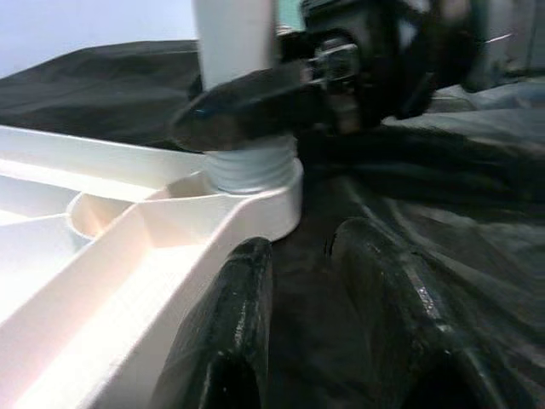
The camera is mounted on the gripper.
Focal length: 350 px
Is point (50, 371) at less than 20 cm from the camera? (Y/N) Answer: Y.
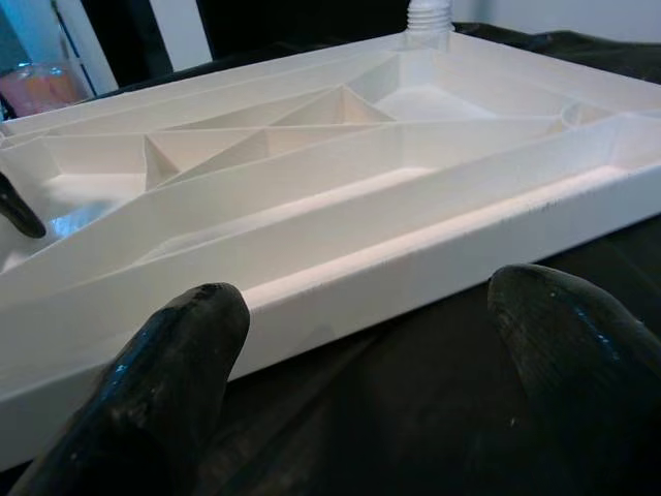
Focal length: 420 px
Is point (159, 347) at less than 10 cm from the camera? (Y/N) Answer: Y.
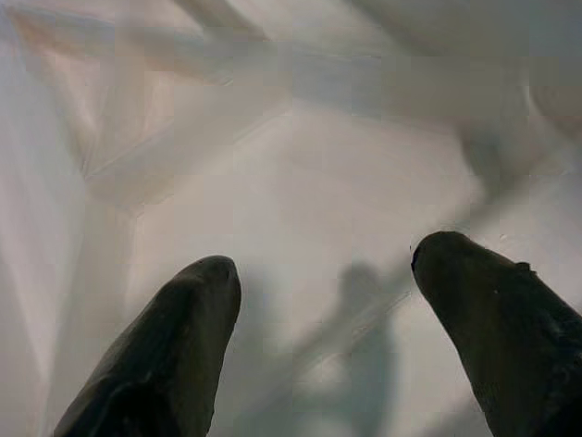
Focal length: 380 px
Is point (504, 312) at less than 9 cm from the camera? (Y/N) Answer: Y.
